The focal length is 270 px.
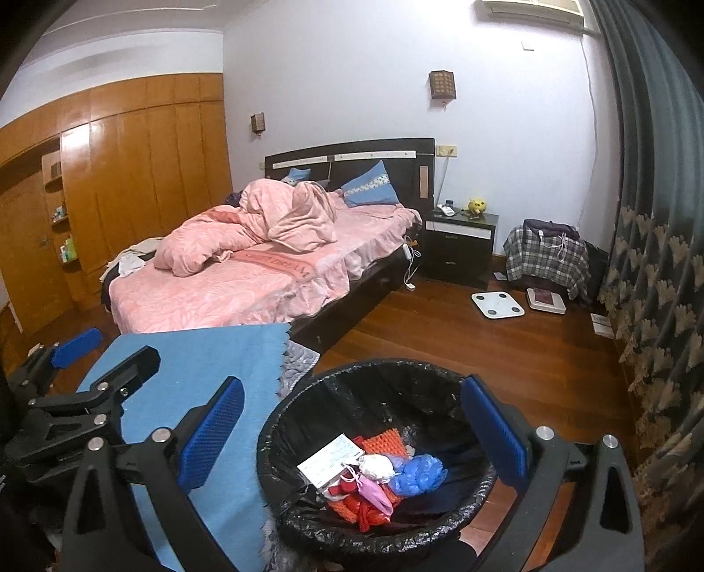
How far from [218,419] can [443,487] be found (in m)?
0.363

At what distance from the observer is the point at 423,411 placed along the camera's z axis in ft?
1.468

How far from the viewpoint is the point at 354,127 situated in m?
2.051

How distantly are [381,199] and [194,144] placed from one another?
268.6 centimetres

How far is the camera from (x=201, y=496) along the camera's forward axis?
0.844ft

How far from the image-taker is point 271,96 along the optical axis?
2.326m

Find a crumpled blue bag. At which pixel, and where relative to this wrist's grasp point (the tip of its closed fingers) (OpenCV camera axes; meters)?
(416, 474), offset (0.097, 0.230, 0.214)

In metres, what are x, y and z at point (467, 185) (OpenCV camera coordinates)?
(0.872, -0.871, 1.785)

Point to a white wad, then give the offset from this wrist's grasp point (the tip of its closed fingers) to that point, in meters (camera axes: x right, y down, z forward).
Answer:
(376, 466), offset (0.035, 0.214, 0.223)

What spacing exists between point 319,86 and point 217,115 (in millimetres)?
1730

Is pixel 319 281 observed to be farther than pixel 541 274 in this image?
No

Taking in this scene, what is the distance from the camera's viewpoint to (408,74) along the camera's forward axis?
1565 mm

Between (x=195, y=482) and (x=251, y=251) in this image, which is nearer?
(x=195, y=482)

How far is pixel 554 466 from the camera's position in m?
0.053

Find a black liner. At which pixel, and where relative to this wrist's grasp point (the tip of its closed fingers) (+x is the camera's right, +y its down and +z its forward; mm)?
[303,391], offset (-81, 113, 293)

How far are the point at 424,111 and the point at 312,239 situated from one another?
4.834ft

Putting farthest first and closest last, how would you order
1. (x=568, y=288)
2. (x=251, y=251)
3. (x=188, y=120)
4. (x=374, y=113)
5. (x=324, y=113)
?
(x=188, y=120), (x=324, y=113), (x=374, y=113), (x=568, y=288), (x=251, y=251)

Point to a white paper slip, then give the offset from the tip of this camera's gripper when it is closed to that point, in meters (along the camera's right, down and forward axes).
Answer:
(330, 462), offset (-0.036, 0.225, 0.253)

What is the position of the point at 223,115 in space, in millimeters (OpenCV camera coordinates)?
(-1784, -2556, 2782)

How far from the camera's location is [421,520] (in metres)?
0.261

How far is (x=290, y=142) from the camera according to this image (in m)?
2.493
